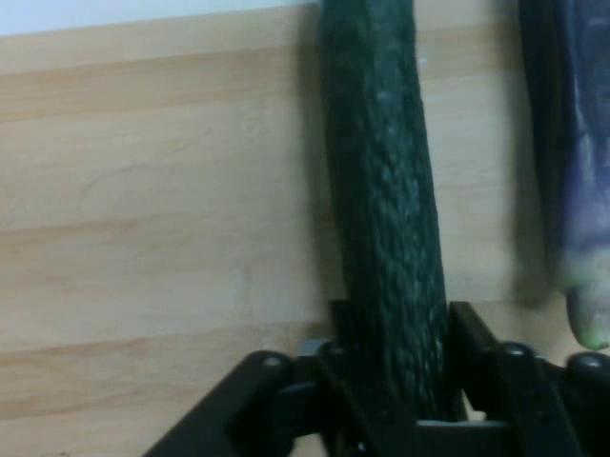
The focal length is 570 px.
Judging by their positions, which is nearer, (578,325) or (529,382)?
(529,382)

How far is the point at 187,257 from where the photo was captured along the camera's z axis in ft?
0.745

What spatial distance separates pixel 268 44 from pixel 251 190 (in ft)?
0.212

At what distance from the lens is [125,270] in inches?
8.93

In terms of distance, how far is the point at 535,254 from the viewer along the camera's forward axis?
0.727ft

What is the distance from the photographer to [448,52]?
24.1 centimetres

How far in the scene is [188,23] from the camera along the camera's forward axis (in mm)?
248

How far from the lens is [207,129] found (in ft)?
0.780

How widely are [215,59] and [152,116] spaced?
36 millimetres

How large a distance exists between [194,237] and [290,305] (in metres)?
0.046

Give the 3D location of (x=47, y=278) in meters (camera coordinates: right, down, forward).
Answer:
(-0.101, 0.020, 0.227)

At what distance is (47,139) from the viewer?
239 mm

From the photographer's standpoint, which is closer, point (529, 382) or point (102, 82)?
point (529, 382)

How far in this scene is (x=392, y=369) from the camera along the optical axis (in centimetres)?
15.4

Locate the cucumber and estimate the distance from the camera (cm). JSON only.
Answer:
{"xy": [386, 219], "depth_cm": 16.4}

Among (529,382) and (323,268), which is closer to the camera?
(529,382)

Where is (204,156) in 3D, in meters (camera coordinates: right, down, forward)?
(-0.041, -0.029, 0.235)

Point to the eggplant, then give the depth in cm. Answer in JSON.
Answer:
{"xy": [577, 190], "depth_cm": 19.5}

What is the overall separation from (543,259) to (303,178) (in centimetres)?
9.7
